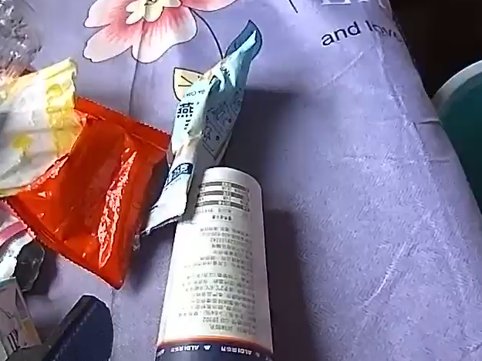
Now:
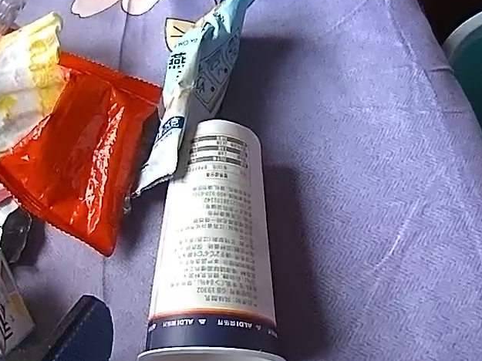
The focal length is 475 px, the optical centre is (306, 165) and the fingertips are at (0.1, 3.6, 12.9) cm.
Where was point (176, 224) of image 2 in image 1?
[184, 261]
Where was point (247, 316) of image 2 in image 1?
[247, 344]
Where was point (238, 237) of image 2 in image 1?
[240, 274]
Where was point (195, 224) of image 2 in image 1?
[201, 261]
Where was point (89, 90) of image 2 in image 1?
[104, 135]
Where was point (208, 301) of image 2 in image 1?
[212, 329]
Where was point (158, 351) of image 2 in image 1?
out of view
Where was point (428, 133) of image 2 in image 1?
[415, 181]
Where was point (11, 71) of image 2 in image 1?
[28, 111]
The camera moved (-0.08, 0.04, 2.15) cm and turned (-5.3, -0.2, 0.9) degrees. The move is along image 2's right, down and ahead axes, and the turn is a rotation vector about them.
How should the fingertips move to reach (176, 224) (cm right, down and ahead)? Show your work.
In image 1: (184, 261)
Lens distortion: too large to triangulate
Depth by eye ≈ 18.8 cm
Right of the camera ≈ -5.3 cm
Down from the camera ≈ 2.4 cm
Offset = (right, down, depth) - fingertips = (-5.3, 2.4, 18.8) - (0.1, 3.6, 12.9) = (-5.4, -1.2, 5.9) cm
Would closing now pinch that exact spot? no
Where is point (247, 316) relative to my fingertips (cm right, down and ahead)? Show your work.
In image 1: (247, 344)
Lens distortion: too large to triangulate
Depth by eye ≈ 16.7 cm
Right of the camera ≈ -2.2 cm
Down from the camera ≈ 5.6 cm
Offset = (right, down, depth) - fingertips = (-2.2, 5.6, 16.7) - (0.1, 3.6, 12.9) = (-2.3, 2.0, 3.8) cm
Would closing now pinch that exact spot? no
